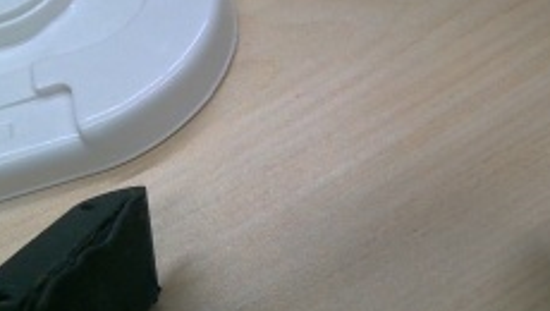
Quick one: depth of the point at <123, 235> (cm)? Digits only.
8
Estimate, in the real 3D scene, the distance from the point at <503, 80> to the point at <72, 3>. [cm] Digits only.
11
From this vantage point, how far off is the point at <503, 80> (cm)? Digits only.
12
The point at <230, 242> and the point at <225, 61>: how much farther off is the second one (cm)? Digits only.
2
